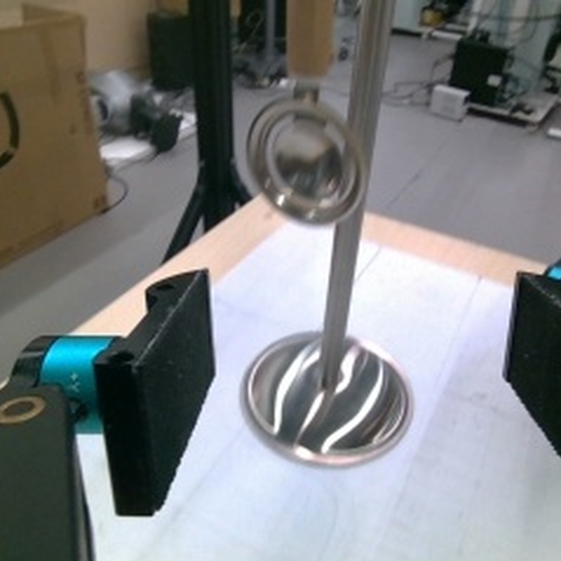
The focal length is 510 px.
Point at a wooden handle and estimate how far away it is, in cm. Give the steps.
Location: (306, 64)
Opposite edges: (287, 39), (332, 39)
Size in pixels = 332 - 287 = 45 px
Physical size ~ 2.1 cm
Distance = focal length * physical size / size in pixels = 510 * 2.1 / 45 = 23.8 cm
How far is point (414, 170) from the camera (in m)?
2.339
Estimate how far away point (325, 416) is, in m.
0.417
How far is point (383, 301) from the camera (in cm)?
55.3
